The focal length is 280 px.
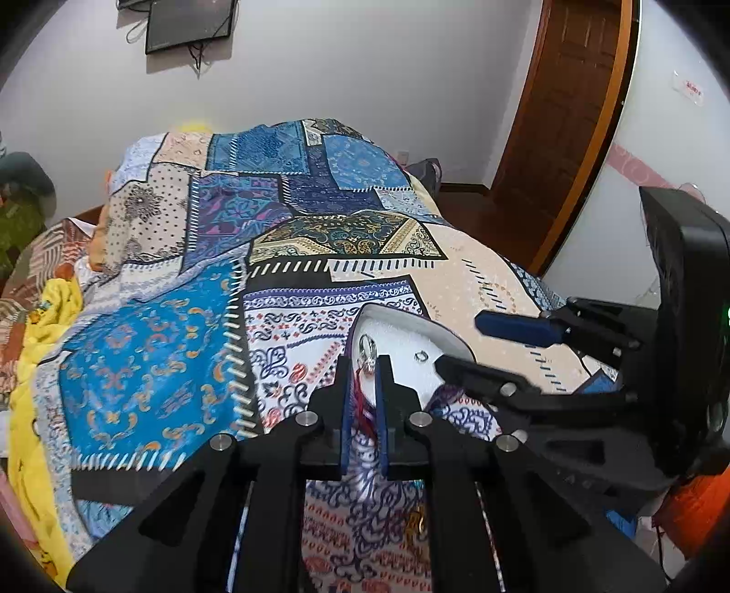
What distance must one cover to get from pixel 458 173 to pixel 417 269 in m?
1.924

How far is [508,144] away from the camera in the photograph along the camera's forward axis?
5.530ft

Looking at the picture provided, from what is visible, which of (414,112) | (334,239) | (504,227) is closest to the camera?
(334,239)

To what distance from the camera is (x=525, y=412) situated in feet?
0.310

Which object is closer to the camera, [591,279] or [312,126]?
[312,126]

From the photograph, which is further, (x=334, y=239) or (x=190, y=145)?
(x=190, y=145)

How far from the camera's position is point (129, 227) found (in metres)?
0.360

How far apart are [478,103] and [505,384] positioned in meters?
2.020

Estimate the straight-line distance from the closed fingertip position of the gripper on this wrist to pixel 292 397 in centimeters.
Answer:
8.4

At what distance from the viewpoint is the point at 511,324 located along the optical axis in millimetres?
156

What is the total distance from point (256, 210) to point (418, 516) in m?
0.480

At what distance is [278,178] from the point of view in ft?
1.823

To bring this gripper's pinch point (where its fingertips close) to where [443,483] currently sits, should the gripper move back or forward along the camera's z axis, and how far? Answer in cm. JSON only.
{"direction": "back", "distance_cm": 7.9}

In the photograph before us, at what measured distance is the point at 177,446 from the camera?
133 millimetres

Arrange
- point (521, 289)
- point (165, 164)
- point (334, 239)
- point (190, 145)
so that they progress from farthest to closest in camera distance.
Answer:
point (190, 145)
point (165, 164)
point (521, 289)
point (334, 239)

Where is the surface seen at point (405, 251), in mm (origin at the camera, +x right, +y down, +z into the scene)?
(47, -50, 326)

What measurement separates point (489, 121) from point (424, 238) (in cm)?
189.7

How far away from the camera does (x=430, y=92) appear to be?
1.321 m

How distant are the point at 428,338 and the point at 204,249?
1.164 ft

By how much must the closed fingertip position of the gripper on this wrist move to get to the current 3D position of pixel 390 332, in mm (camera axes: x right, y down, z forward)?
(19, -6, 81)

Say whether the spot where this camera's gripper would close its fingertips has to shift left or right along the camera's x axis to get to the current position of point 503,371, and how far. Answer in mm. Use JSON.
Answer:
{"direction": "right", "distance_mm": 67}

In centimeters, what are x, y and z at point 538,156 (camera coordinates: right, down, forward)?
(116.6, -92.5, 146.1)

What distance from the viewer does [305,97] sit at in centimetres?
112.0

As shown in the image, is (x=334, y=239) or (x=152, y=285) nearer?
(x=334, y=239)

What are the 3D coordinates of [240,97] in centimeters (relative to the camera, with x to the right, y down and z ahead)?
(-58.8, -92.2, 97.9)

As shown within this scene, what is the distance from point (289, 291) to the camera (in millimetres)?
241

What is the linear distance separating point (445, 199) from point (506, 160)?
0.602 m
